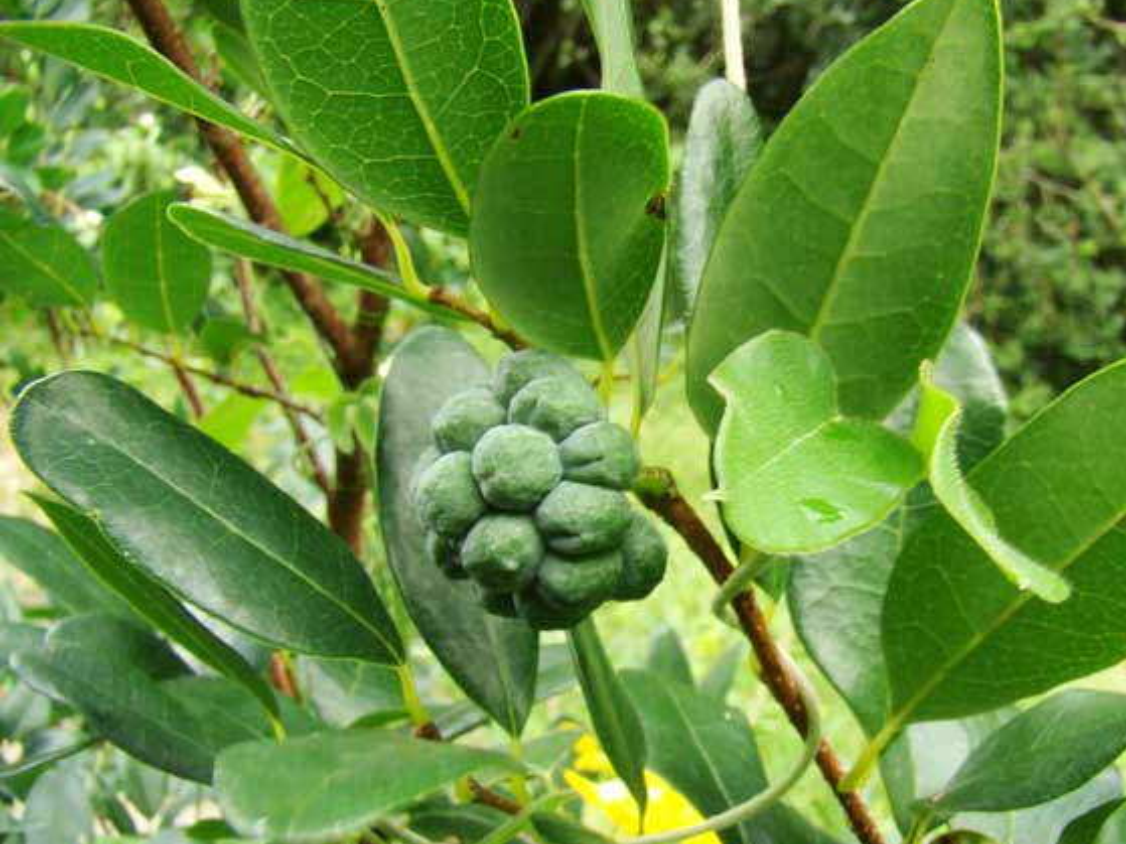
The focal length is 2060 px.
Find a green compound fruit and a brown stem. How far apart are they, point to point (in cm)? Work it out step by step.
Green compound fruit: at (536, 496), depth ≈ 25.0 cm
Brown stem: at (774, 675), depth ≈ 28.1 cm
Offset across the image ≈ 3.9 cm
Depth offset = 28.1 − 25.0 = 3.1 cm
Distance = √(offset across the image² + depth offset²) = √(3.9² + 3.1²) = 5.0 cm
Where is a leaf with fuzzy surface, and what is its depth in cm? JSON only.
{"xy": [865, 206], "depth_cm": 24.7}
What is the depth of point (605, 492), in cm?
25.1
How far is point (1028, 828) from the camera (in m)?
0.317
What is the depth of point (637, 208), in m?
0.251
